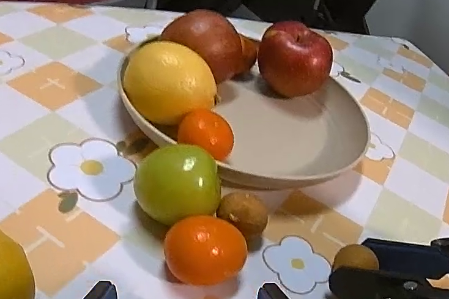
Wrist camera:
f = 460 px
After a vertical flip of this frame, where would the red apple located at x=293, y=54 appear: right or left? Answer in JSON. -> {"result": "right"}
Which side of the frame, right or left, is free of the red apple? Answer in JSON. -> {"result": "left"}
